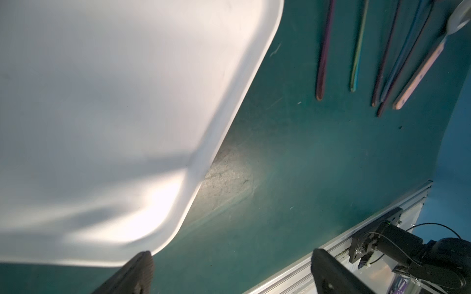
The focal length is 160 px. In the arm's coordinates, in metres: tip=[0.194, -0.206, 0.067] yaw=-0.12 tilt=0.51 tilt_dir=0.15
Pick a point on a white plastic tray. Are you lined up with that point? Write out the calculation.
White plastic tray: pixel (126, 79)
Spot straight below the gripper: (201, 201)
Offset right in the picture ≈ -0.038 m
Offset up in the picture ≈ 0.089 m
Picture right, in the arm's axes = (cos(yaw), sin(yaw)) = (cos(-0.12), sin(-0.12)) = (0.993, -0.120)
Picture up, in the arm's axes = (-sin(yaw), cos(yaw)) = (0.120, 0.993)
Move = offset right * picture right + offset up * picture up = -0.038 * (0.993, -0.120) + 0.089 * (0.120, 0.993) = (-0.027, 0.093) m
Goal = tip + move = (0.194, -0.206) + (-0.027, 0.093) = (0.167, -0.113) m
Length of the move = sqrt((-0.027)^2 + 0.093^2) = 0.097 m
Lined up (within 0.02 m)? 0.097 >= 0.02, so no
